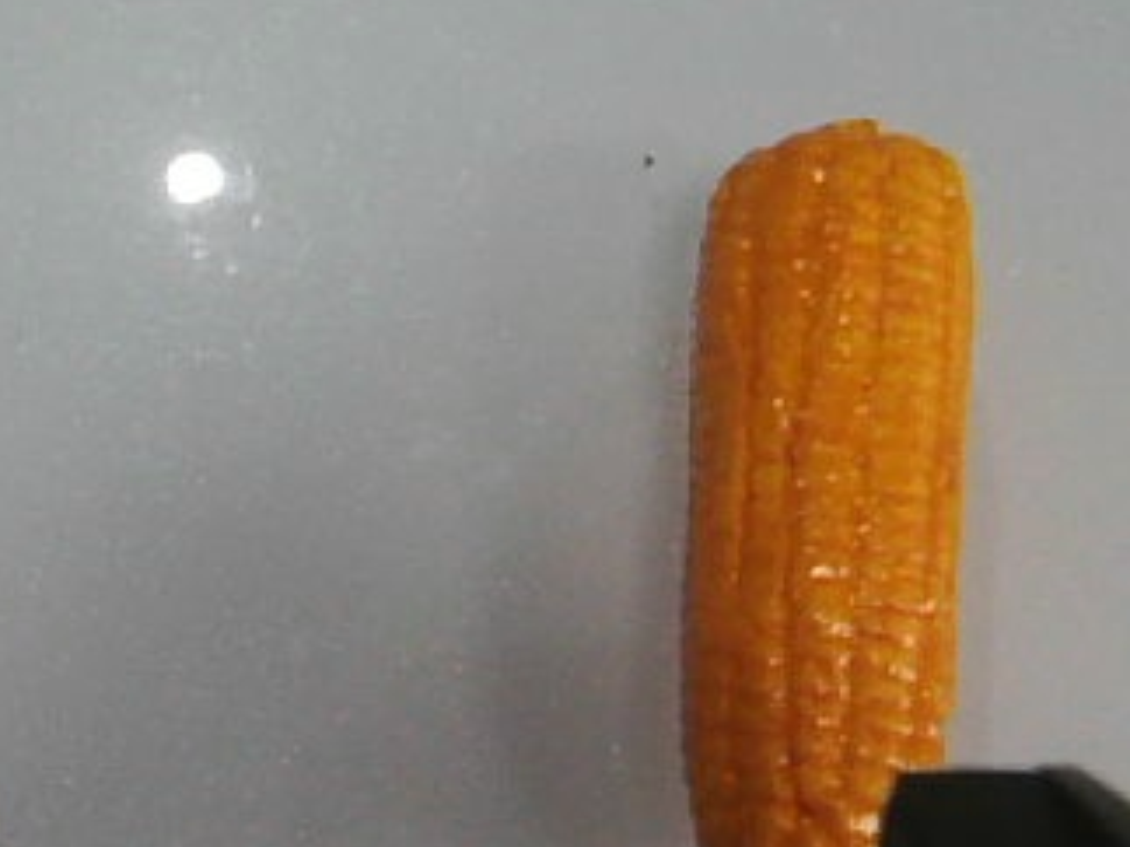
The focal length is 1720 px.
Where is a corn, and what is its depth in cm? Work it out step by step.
Pixel: (837, 253)
Endpoints: (689, 547), (958, 560)
Size in pixels = √((958 - 689)² + (560 - 547)²) = 269 px
True size ≈ 3.9 cm
Depth = focal length · true size / size in pixels = 1720 · 3.9 / 269 = 24.9 cm
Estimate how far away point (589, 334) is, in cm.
31.3
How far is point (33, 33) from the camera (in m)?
0.344
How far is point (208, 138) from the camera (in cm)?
33.3
